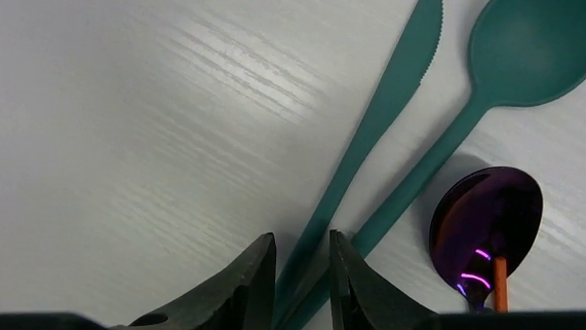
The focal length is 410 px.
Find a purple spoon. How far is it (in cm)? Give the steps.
Pixel: (485, 226)
Opposite edges: (441, 278), (527, 174)
Apparent size = √((527 − 441)² + (278 − 174)²) = 135 px
Physical size ≈ 4.6 cm
Distance from the camera = focal length × physical size / apparent size = 410 × 4.6 / 135 = 14.0 cm
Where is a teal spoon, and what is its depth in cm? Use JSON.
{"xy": [519, 51], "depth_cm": 13.2}
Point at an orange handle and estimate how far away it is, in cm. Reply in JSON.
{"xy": [500, 283], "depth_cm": 14.5}
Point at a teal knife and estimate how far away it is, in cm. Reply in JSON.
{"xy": [391, 82], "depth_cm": 14.2}
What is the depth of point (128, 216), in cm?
15.2
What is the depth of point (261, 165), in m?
0.149
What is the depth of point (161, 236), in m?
0.154
